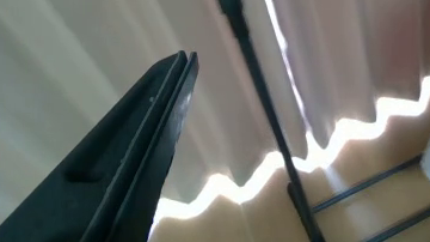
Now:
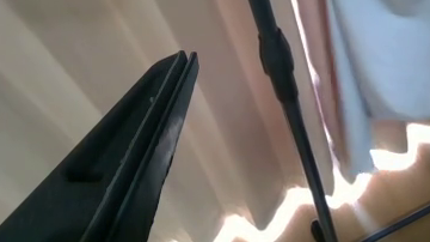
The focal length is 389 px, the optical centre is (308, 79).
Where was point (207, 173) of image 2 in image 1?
[191, 131]
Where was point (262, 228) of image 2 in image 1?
[241, 184]
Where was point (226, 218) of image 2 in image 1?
[210, 176]
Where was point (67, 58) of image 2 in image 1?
[69, 19]
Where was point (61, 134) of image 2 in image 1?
[63, 88]
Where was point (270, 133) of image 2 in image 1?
[247, 97]
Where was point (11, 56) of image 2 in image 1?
[22, 16]
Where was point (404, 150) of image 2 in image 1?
[373, 120]
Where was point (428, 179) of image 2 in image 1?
[394, 145]
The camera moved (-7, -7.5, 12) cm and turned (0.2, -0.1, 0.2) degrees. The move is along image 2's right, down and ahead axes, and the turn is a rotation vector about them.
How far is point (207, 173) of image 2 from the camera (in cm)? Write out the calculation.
Match in image 1: (191, 131)
Lens distortion: small
Corrected for the turn = (191, 131) rotated by (-0.2, 0.1, -0.2) degrees = (192, 133)
Shift in y = 133 - 173 = -40 px
Pixels from centre = 133 - 79 = 54 px
Depth = (focal length * move down - pixels from centre * move ahead) / shift = (389 * (-7.5) - 54 * 12) / (-40) = (-2917.5 - 648) / (-40) = -3565.5 / (-40) = 89.1 cm
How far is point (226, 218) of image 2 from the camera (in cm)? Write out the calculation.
Match in image 1: (210, 176)
Lens distortion: small
Corrected for the turn = (210, 176) rotated by (-0.2, 0.1, -0.2) degrees = (211, 178)
Shift in y = 178 - 218 = -40 px
Pixels from centre = 178 - 79 = 99 px
Depth = (focal length * move down - pixels from centre * move ahead) / shift = (389 * (-7.5) - 99 * 12) / (-40) = (-2917.5 - 1188) / (-40) = -4105.5 / (-40) = 102.6 cm
